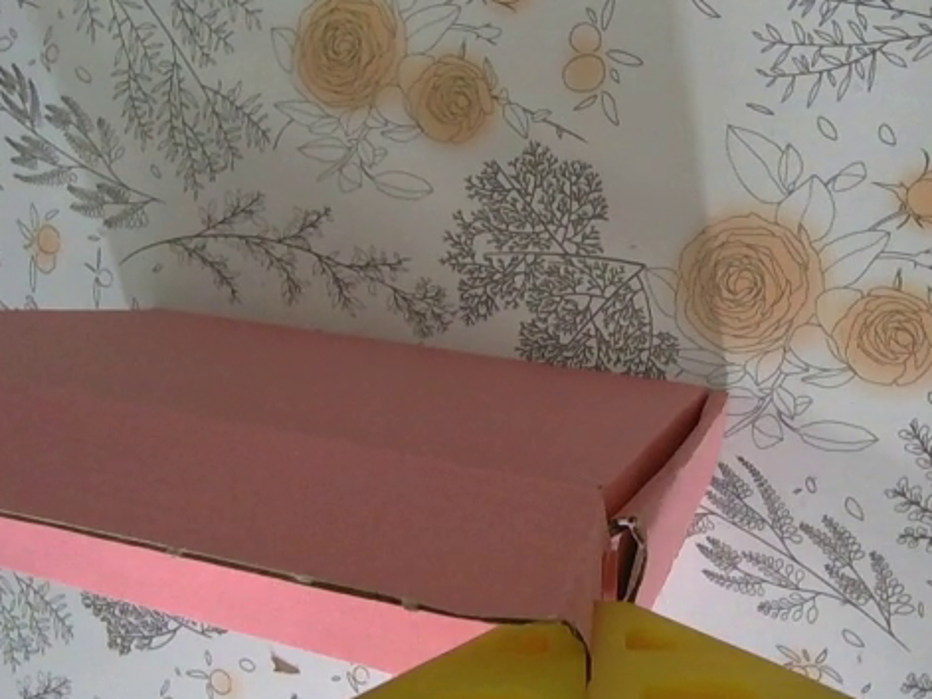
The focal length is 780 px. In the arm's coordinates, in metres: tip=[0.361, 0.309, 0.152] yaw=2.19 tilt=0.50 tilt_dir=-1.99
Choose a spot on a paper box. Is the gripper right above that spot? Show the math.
Paper box: at (276, 448)
Where the gripper would land: (705, 466)
Error right in the picture: about -0.065 m
Error up in the picture: about 0.018 m
Picture right, in the arm's axes = (cos(yaw), sin(yaw)) = (cos(2.19), sin(2.19)) = (-0.580, 0.814)
Picture up, in the arm's axes = (-sin(yaw), cos(yaw)) = (-0.814, -0.580)
Move = error right * picture right + error up * picture up = -0.065 * (-0.580, 0.814) + 0.018 * (-0.814, -0.580) = (0.023, -0.063) m
New position = tip + move = (0.361, 0.309) + (0.023, -0.063) = (0.384, 0.246) m
Length of the move = sqrt(0.023^2 + (-0.063)^2) = 0.067 m
Lined up (within 0.02 m)? 0.067 >= 0.02, so no
